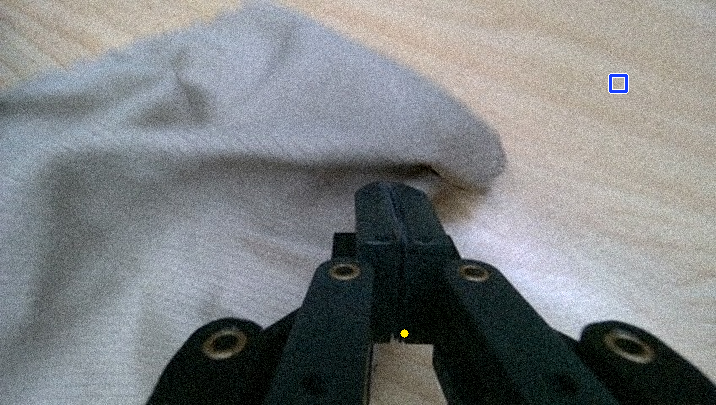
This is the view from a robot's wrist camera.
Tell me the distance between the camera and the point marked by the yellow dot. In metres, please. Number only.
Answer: 0.081
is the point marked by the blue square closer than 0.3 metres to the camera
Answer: Yes.
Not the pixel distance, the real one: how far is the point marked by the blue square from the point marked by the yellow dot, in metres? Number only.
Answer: 0.143
